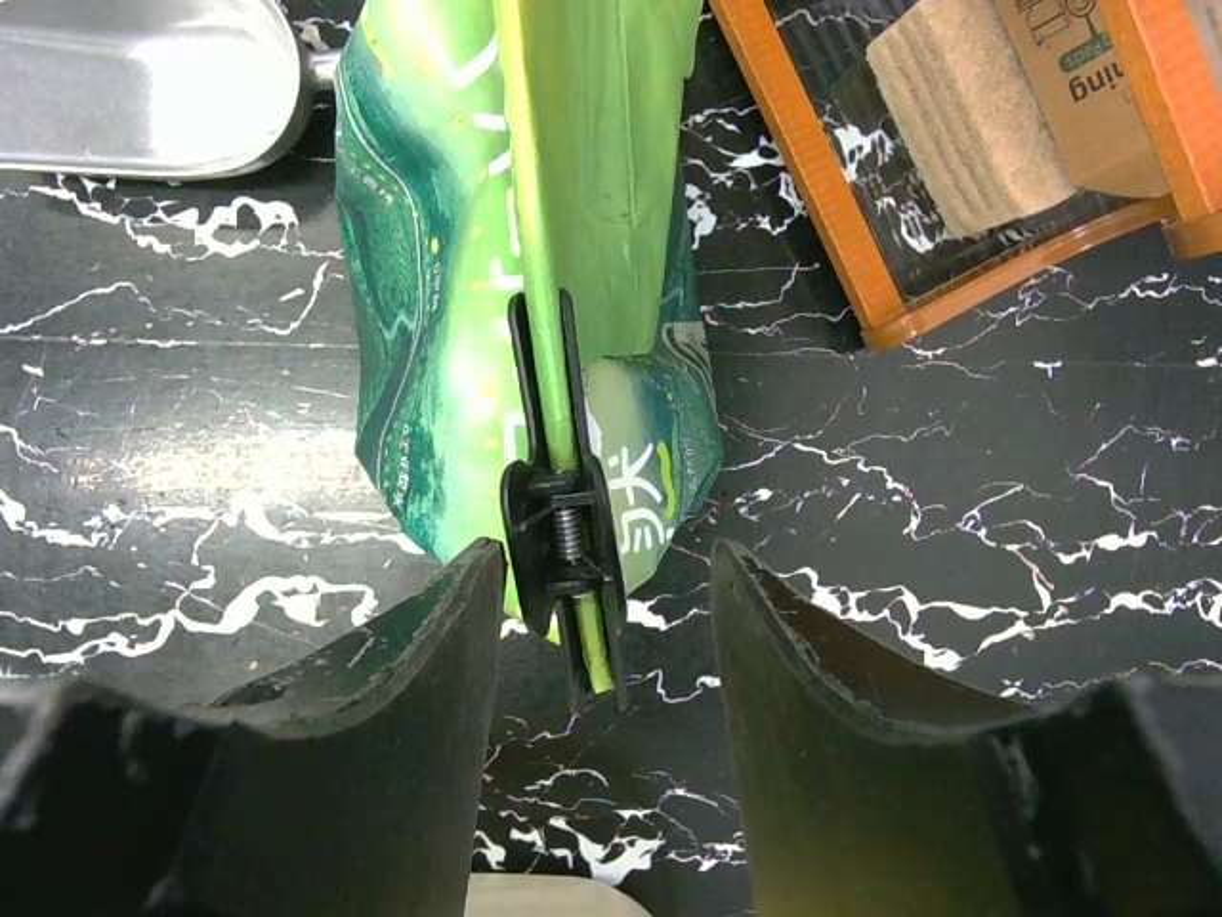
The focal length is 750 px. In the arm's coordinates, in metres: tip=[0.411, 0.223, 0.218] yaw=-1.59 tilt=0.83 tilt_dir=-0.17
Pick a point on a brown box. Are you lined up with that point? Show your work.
Brown box: at (1062, 39)
Where the gripper would land if lowered vertically: (605, 558)
Gap right in the image ≈ 0.202 m
Gap up in the image ≈ 0.180 m
Image right, in the arm's axes = (cos(yaw), sin(yaw)) = (cos(-1.59), sin(-1.59)) = (-0.019, -1.000)
Image up, in the arm's axes = (-sin(yaw), cos(yaw)) = (1.000, -0.019)
Move = gap right * image right + gap up * image up = 0.202 * (-0.019, -1.000) + 0.180 * (1.000, -0.019) = (0.176, -0.205) m
Goal = tip + move = (0.411, 0.223) + (0.176, -0.205) = (0.587, 0.018) m
Distance to move = sqrt(0.176^2 + (-0.205)^2) = 0.270 m
Lined up (within 0.02 m)? 0.270 >= 0.02, so no
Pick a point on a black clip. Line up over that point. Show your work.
Black clip: at (558, 511)
Where the gripper would land if lowered vertically: (605, 558)
Gap right in the image ≈ -0.009 m
Gap up in the image ≈ 0.011 m
Image right, in the arm's axes = (cos(yaw), sin(yaw)) = (cos(-1.59), sin(-1.59)) = (-0.019, -1.000)
Image up, in the arm's axes = (-sin(yaw), cos(yaw)) = (1.000, -0.019)
Move = gap right * image right + gap up * image up = -0.009 * (-0.019, -1.000) + 0.011 * (1.000, -0.019) = (0.011, 0.009) m
Goal = tip + move = (0.411, 0.223) + (0.011, 0.009) = (0.422, 0.232) m
Distance to move = sqrt(0.011^2 + 0.009^2) = 0.014 m
Lined up before moving (within 0.02 m)? 0.014 < 0.02, so yes
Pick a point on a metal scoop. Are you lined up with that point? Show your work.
Metal scoop: at (184, 90)
Where the gripper would land if lowered vertically: (605, 558)
Gap right in the image ≈ -0.152 m
Gap up in the image ≈ 0.172 m
Image right, in the arm's axes = (cos(yaw), sin(yaw)) = (cos(-1.59), sin(-1.59)) = (-0.019, -1.000)
Image up, in the arm's axes = (-sin(yaw), cos(yaw)) = (1.000, -0.019)
Move = gap right * image right + gap up * image up = -0.152 * (-0.019, -1.000) + 0.172 * (1.000, -0.019) = (0.175, 0.149) m
Goal = tip + move = (0.411, 0.223) + (0.175, 0.149) = (0.586, 0.372) m
Distance to move = sqrt(0.175^2 + 0.149^2) = 0.230 m
Lined up (within 0.02 m)? 0.230 >= 0.02, so no
